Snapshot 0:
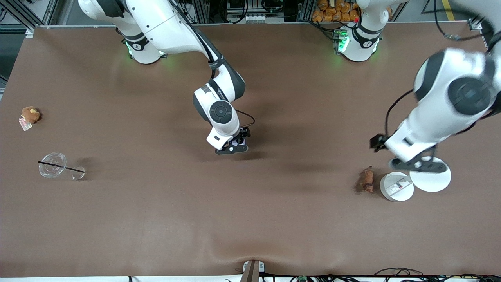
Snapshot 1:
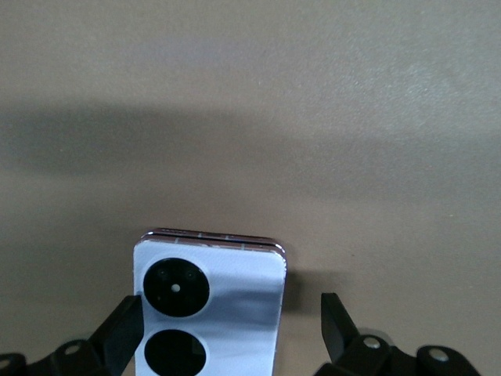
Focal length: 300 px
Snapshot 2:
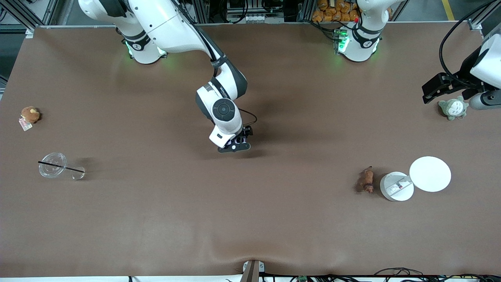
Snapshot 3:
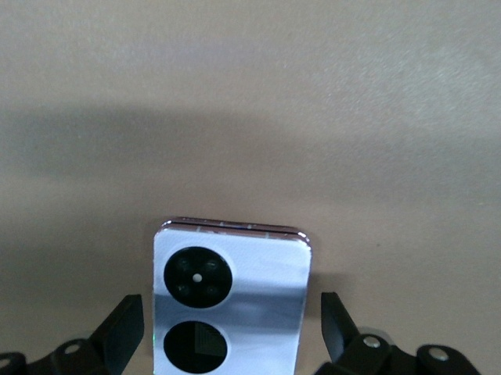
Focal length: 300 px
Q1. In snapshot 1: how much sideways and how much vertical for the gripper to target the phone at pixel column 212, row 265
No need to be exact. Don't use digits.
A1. Eight millimetres to the left, then twenty-seven millimetres up

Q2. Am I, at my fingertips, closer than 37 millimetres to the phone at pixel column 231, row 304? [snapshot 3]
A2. Yes

